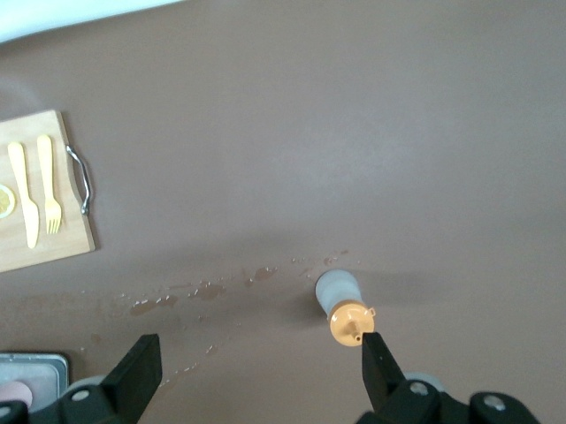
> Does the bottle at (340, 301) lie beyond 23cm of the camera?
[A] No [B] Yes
[B] Yes
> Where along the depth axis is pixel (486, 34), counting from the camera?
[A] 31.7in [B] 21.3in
[B] 21.3in
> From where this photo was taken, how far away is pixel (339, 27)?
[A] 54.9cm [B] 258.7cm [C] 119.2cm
[A] 54.9cm
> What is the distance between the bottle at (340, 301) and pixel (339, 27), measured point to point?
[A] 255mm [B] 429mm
[B] 429mm
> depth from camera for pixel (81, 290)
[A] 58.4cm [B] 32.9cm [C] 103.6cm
[A] 58.4cm
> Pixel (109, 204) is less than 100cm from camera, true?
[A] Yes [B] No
[A] Yes
